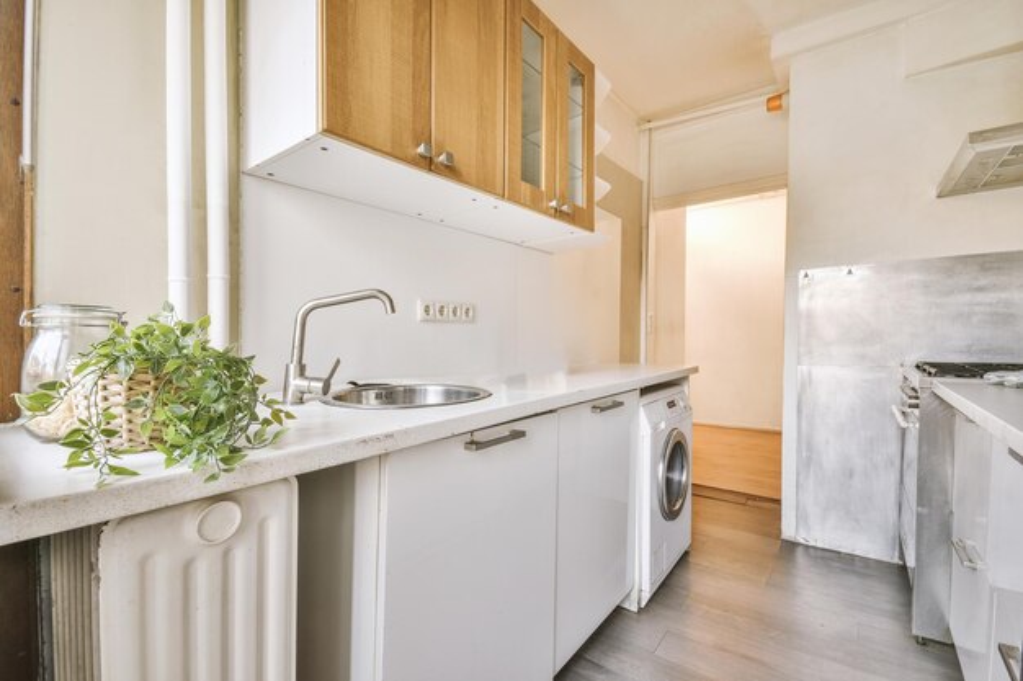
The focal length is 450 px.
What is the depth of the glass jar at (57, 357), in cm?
79.5
